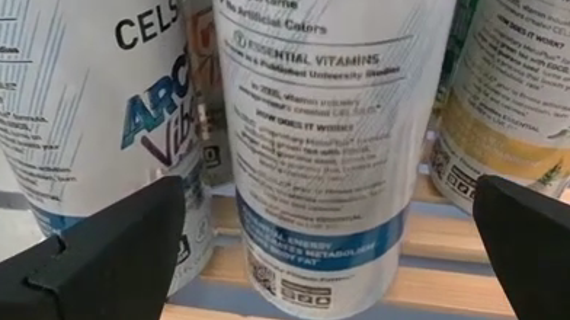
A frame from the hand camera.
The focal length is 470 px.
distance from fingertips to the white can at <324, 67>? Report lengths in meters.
approx 0.031 m

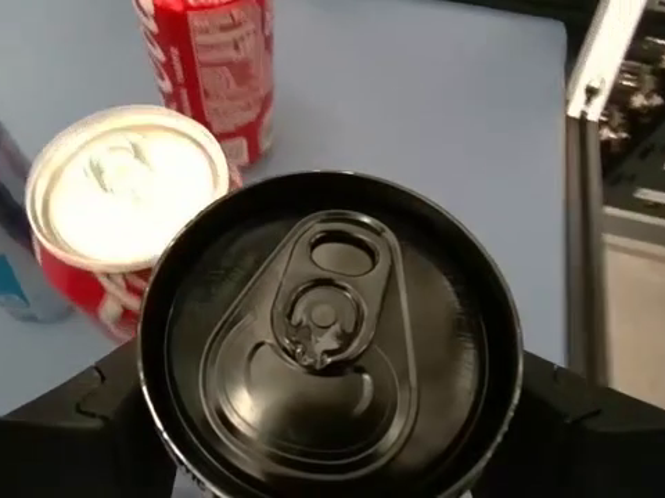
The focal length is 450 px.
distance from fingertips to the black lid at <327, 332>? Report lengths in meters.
approx 0.040 m

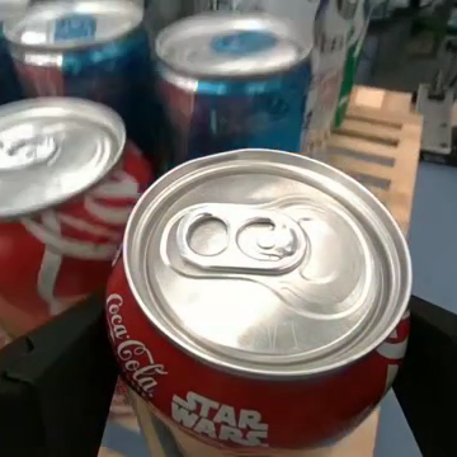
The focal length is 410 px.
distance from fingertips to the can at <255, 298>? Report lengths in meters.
approx 0.033 m

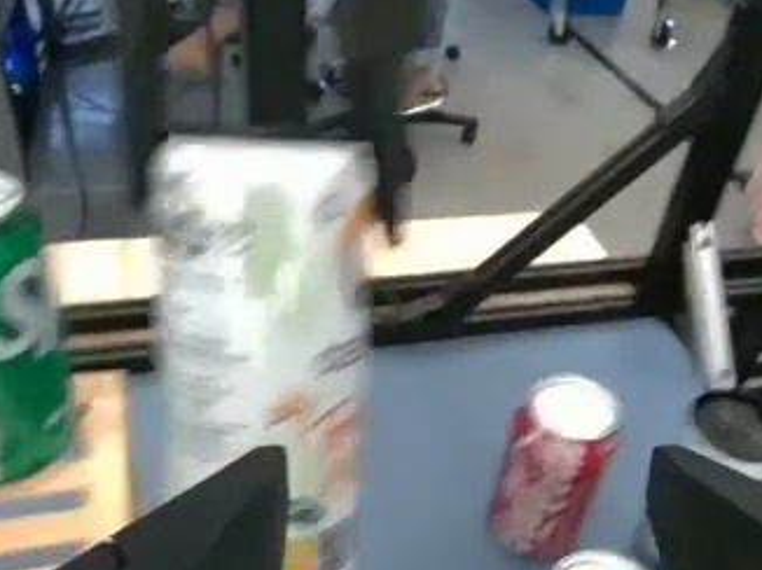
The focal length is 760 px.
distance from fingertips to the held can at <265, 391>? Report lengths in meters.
approx 0.101 m

